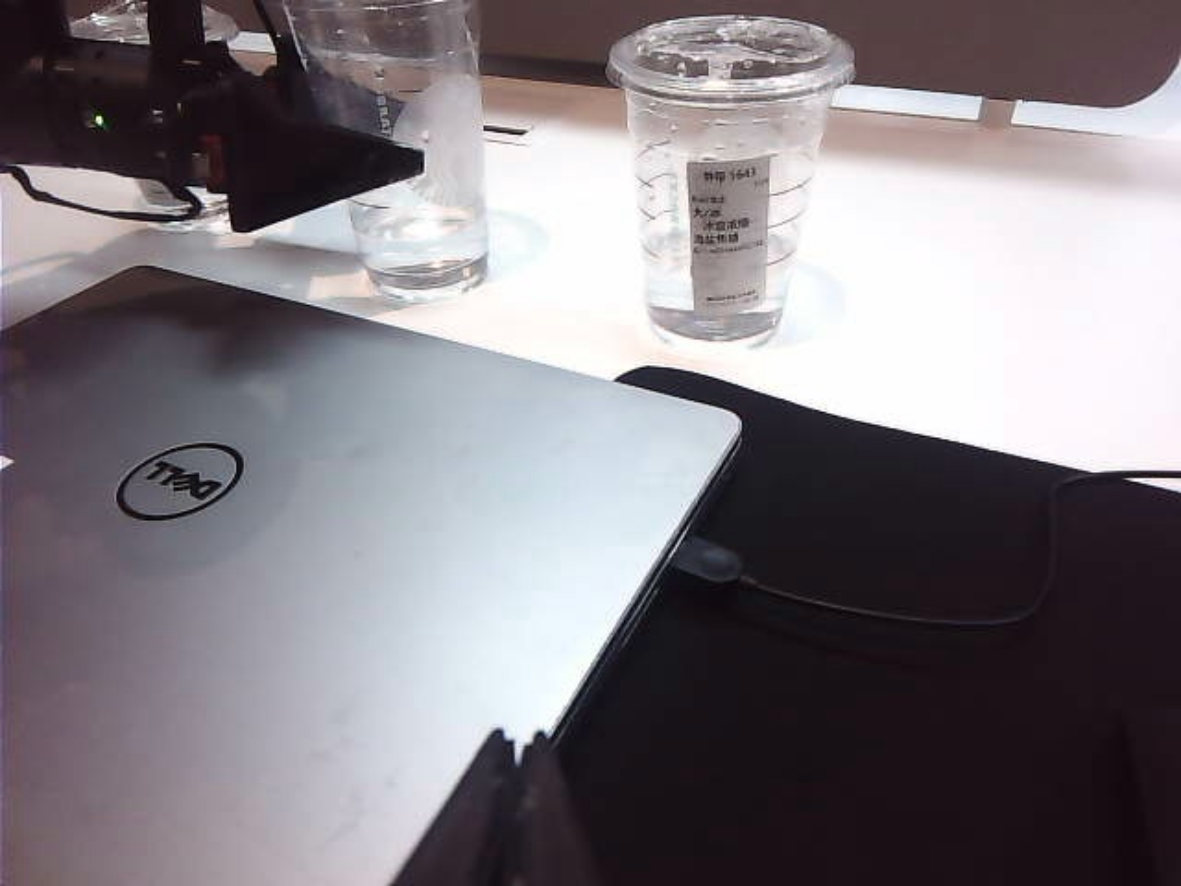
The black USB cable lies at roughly 25.3 cm from the camera.
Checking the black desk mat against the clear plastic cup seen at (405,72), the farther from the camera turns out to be the clear plastic cup.
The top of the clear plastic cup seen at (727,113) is 12.2 cm above the table.
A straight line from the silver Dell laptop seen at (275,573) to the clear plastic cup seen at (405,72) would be 21.8 cm long.
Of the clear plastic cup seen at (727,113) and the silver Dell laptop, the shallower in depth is the silver Dell laptop.
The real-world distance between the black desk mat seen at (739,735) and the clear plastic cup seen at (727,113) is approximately 21.4 cm.
